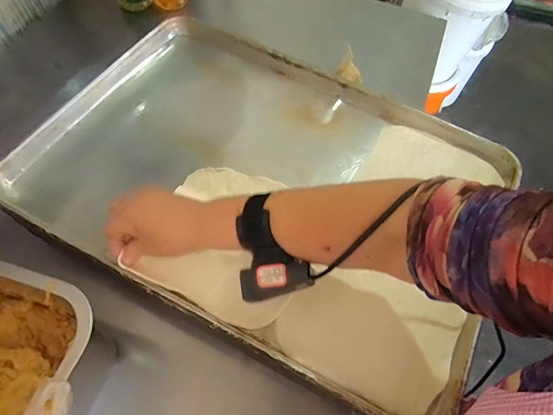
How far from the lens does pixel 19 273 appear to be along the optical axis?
410 millimetres

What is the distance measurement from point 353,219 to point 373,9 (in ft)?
2.204

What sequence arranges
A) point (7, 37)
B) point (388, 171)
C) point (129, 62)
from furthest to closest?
point (7, 37) > point (129, 62) > point (388, 171)

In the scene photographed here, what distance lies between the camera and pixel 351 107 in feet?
1.963

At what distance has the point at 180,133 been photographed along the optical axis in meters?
0.580

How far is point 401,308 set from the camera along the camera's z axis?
44.6cm

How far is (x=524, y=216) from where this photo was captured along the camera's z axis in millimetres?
241

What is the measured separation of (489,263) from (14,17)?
961 millimetres

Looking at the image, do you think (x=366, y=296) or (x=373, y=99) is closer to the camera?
(x=366, y=296)

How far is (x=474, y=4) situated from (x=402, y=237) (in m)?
1.070

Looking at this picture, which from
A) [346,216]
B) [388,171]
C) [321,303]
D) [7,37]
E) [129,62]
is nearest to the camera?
[346,216]

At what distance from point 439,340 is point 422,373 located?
4.2 cm

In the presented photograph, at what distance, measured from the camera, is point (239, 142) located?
57.5 centimetres

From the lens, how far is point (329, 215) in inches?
13.84

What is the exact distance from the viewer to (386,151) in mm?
562

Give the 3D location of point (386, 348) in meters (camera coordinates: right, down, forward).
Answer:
(0.125, 0.159, 0.432)

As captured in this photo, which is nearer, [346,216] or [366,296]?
[346,216]

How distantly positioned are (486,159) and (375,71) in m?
0.378

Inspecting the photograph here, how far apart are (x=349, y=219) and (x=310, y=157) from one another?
22.4cm

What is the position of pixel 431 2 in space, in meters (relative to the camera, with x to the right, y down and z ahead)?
(0.468, -0.613, 1.116)

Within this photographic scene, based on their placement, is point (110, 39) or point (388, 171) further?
point (110, 39)

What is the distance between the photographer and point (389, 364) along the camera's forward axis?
0.425 metres

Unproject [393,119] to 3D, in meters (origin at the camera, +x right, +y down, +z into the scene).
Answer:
(0.183, -0.137, 0.589)
